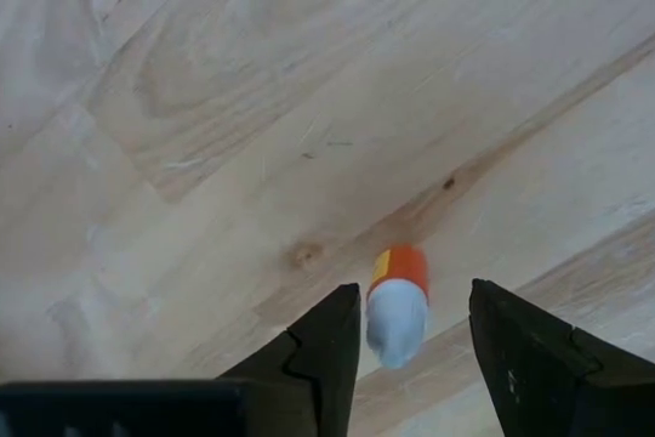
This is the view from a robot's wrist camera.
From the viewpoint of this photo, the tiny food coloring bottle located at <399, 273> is 4 in away.
